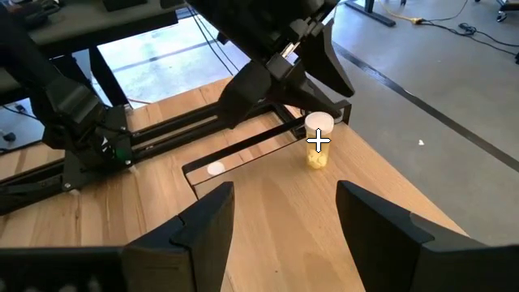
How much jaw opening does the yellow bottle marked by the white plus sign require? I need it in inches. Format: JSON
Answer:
{"result_in": 0.9}
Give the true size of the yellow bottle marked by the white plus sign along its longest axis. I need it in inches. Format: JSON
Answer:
{"result_in": 2.4}
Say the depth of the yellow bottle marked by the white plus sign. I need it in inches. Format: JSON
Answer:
{"result_in": 9.7}
